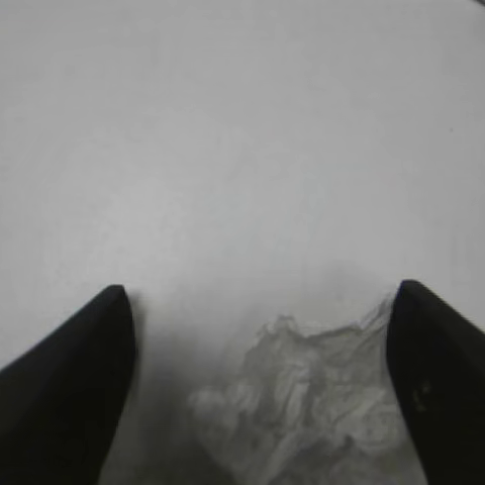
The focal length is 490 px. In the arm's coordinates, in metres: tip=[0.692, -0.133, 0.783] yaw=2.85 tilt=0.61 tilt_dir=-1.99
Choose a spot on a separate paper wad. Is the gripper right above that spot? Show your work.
Separate paper wad: pixel (307, 399)
Where the gripper would land: (264, 328)
Gap right in the image ≈ 0.010 m
Gap up in the image ≈ -0.016 m
Image right, in the arm's axes = (cos(yaw), sin(yaw)) = (cos(2.85), sin(2.85)) = (-0.958, 0.287)
Image up, in the arm's axes = (-sin(yaw), cos(yaw)) = (-0.287, -0.958)
Move = gap right · image right + gap up · image up = 0.010 · (-0.958, 0.287) + (-0.016) · (-0.287, -0.958) = (-0.005, 0.018) m
New position = tip + move = (0.692, -0.133) + (-0.005, 0.018) = (0.687, -0.115) m
Length of the move = √((-0.005)² + 0.018²) = 0.019 m
Lined up (within 0.02 m)? 0.019 < 0.02, so yes
